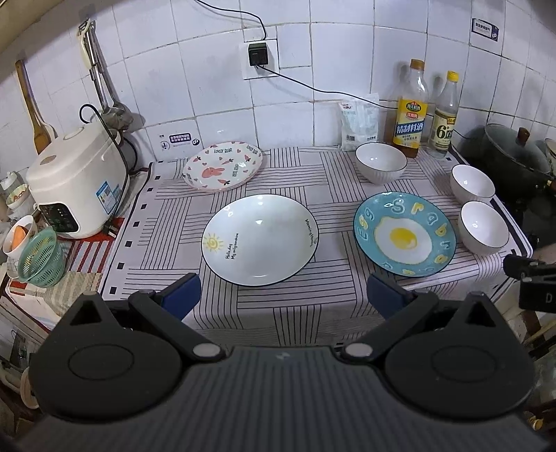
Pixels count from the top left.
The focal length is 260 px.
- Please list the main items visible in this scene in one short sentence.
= The scene contains plates, small white bowls, two bottles, a white appliance, hanging utensils, a dark lidded pot and a black gripper.
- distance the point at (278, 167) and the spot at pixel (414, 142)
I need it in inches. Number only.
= 14.9
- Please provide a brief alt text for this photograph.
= Gripper above a kitchen counter with tableware
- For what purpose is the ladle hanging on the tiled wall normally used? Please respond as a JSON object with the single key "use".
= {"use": "scooping and serving liquids such as soup"}
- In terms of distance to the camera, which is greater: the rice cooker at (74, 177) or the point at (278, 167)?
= point at (278, 167)
